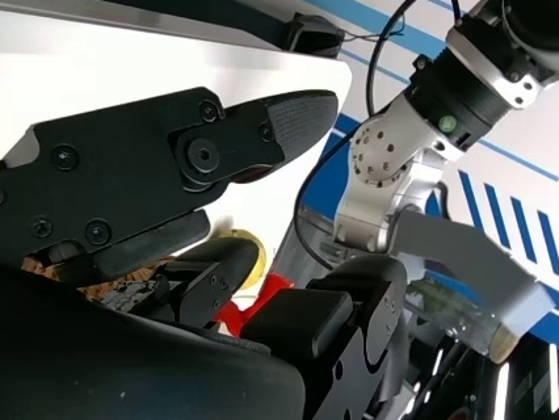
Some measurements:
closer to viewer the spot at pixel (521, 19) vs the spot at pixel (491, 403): the spot at pixel (521, 19)
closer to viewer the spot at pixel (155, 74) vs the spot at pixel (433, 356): the spot at pixel (155, 74)
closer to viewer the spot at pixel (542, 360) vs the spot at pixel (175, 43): the spot at pixel (175, 43)
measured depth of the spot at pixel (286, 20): 1088 millimeters
